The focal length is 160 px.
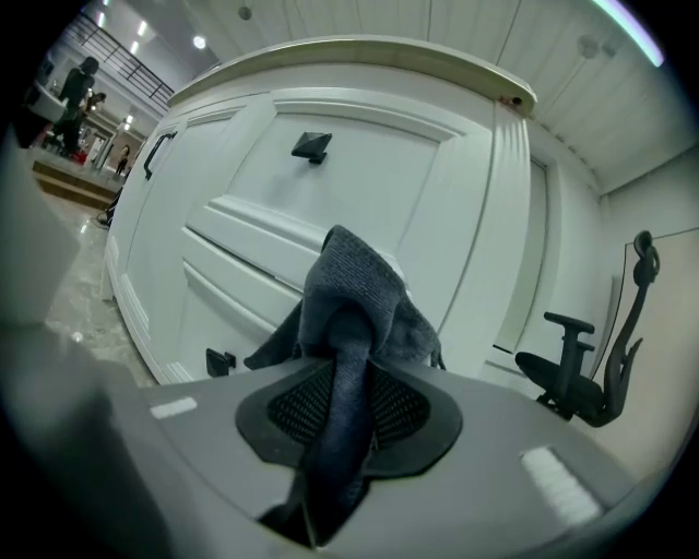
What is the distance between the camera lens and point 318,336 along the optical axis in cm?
10.2

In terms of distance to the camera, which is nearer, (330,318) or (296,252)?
(330,318)

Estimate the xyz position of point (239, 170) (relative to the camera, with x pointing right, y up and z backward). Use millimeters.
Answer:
(-125, 115, -138)

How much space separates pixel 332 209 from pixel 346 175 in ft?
0.110

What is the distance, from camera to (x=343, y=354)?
98 mm

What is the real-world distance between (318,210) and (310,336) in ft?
0.320

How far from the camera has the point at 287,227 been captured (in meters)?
0.125

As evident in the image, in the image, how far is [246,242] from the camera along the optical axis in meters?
0.129

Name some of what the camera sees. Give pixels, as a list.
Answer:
- upper-level railing (121, 54)

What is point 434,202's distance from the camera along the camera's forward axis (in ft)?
0.380

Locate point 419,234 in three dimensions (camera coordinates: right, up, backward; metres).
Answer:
(0.049, 0.032, -0.117)

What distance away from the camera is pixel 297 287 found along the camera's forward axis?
0.122 m

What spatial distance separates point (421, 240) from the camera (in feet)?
0.382

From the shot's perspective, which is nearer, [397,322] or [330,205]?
[397,322]

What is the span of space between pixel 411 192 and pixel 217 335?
0.726 feet

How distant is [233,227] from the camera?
5.17 inches

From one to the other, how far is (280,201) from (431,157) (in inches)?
5.50
